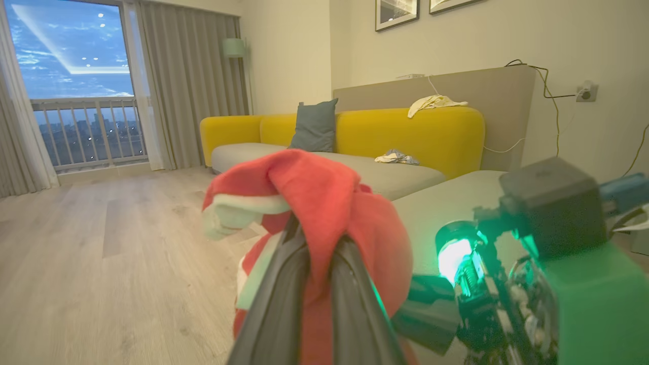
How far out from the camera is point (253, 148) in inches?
89.70

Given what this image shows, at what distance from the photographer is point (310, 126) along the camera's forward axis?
205.7cm

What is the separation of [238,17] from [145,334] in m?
3.993

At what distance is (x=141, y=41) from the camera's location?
2.898 meters

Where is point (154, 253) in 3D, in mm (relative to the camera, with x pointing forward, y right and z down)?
(1244, -851, 403)

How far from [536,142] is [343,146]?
1.247 metres

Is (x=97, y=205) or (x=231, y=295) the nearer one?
(x=231, y=295)

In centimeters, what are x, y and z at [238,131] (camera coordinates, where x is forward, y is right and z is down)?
(289.4, -97.4, -50.2)

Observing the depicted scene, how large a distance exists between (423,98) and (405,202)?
3.342 ft

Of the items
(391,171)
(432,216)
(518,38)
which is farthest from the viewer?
(518,38)

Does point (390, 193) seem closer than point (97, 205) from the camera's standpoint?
Yes

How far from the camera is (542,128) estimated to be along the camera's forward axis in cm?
143.7

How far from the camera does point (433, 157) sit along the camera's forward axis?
1.420 m

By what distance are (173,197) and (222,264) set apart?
50.41 inches

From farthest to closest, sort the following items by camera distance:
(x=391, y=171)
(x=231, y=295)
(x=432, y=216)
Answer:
(x=391, y=171)
(x=231, y=295)
(x=432, y=216)

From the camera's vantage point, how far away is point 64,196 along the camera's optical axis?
2.241 meters

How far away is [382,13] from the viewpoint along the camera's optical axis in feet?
7.089

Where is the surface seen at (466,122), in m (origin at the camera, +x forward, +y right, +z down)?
(1.304, 0.762, -0.275)

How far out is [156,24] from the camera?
2.932m

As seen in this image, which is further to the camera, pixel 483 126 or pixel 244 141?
pixel 244 141

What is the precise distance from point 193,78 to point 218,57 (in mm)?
463

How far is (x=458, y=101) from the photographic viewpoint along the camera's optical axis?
4.977 ft

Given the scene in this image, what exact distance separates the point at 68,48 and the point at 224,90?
1.740 meters
